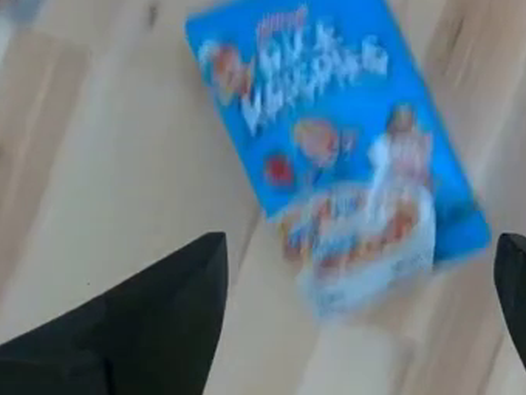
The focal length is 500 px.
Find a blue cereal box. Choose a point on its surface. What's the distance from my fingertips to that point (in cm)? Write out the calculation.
Where the fingertips would meet: pixel (366, 255), depth: about 10.9 cm
Blue cereal box: pixel (310, 73), depth: about 18.5 cm
Ahead = object depth - fingertip depth = 18.5 - 10.9 = 7.6 cm
Right of the fingertips: about -1.4 cm
Down from the fingertips: about -5.4 cm
Distance = sqrt(ahead^2 + right^2 + down^2) = sqrt(7.6^2 + (-1.4)^2 + (-5.4)^2) = 9.4 cm
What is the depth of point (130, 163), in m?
0.23
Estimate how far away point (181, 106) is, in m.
0.23
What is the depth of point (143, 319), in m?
0.07
